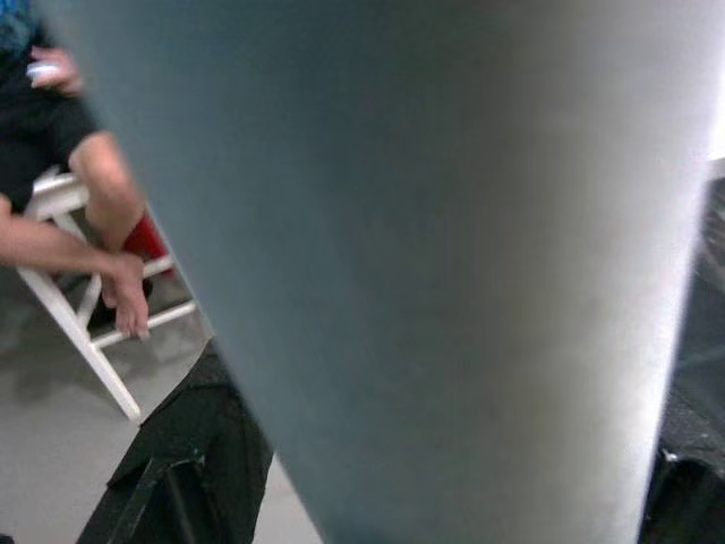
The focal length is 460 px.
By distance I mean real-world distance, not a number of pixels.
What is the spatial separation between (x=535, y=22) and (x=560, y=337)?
3.1 cm

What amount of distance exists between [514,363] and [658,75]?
0.100 feet

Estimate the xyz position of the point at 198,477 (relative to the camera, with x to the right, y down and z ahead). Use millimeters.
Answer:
(-22, 29, 62)

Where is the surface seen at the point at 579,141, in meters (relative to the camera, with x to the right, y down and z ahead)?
(0.019, -0.011, 0.040)

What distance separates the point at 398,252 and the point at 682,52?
0.101 feet

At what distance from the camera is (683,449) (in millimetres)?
60

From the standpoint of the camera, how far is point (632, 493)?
62 millimetres

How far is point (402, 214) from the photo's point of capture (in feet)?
0.131

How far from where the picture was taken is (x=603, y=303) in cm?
4.9

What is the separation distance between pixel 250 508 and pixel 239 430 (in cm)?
1.5

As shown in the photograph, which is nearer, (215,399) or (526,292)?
(526,292)

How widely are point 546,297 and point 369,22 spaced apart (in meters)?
0.030

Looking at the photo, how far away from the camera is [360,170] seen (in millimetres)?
38

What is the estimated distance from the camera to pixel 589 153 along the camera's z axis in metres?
0.041

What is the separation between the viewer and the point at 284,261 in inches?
1.76

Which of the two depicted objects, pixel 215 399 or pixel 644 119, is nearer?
pixel 644 119

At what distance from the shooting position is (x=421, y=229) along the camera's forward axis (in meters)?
0.041

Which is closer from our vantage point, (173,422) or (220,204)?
(220,204)

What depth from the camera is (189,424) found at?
0.066 m

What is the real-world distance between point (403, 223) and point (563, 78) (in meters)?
0.018

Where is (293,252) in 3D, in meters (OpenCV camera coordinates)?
(-0.006, -0.002, 0.044)
